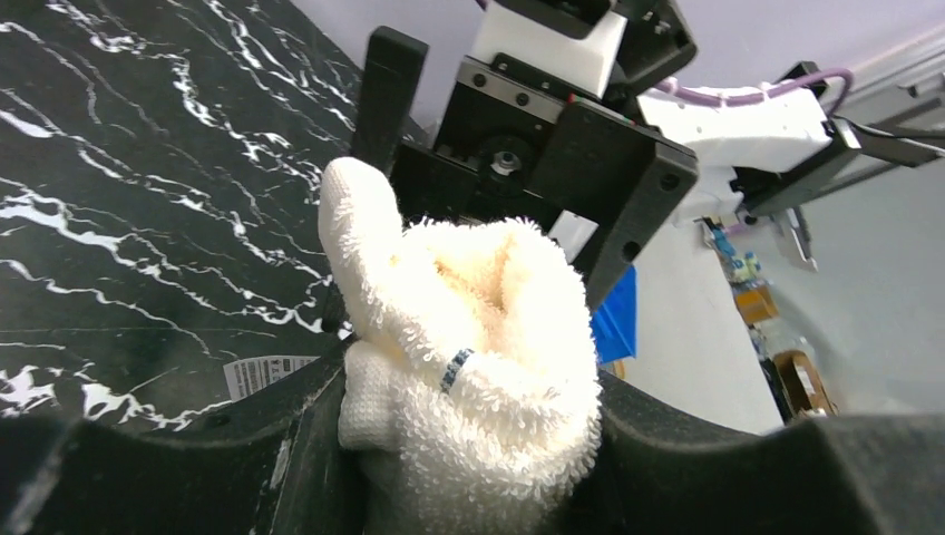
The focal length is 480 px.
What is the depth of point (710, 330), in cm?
227.6
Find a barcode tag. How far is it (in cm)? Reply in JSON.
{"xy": [251, 373], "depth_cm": 34.9}
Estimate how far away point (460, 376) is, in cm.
8.0
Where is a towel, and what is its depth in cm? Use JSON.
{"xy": [470, 417], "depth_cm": 7.8}
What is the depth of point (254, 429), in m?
0.069
